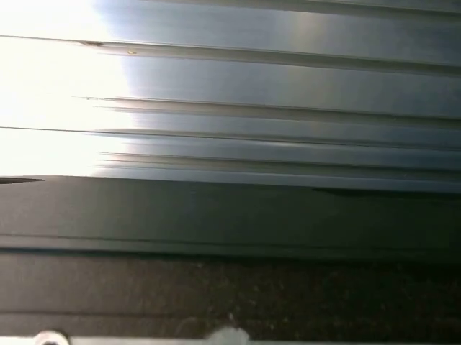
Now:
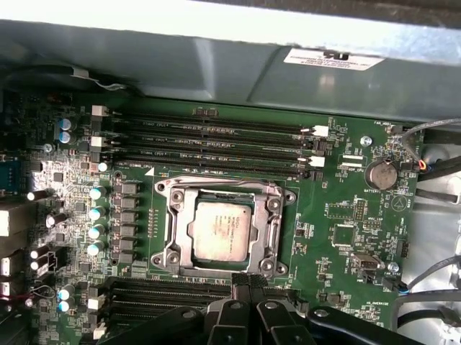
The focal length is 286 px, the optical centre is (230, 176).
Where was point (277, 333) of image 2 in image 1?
on the gripper
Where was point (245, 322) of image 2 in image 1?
on the gripper
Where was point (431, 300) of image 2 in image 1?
out of view
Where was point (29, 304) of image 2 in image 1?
out of view
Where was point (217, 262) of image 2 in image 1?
out of view
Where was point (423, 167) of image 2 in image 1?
out of view
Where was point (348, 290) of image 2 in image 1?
out of view
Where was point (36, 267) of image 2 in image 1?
out of view
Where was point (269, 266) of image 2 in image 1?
out of view
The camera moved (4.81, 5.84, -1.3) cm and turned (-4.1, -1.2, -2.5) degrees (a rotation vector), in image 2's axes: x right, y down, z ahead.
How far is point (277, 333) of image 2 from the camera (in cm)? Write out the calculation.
Same point in image 1: it moves with the camera, so can't triangulate
Depth ≈ 8.6 cm
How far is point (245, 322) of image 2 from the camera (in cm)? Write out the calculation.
Same point in image 1: it moves with the camera, so can't triangulate
Depth ≈ 9.2 cm
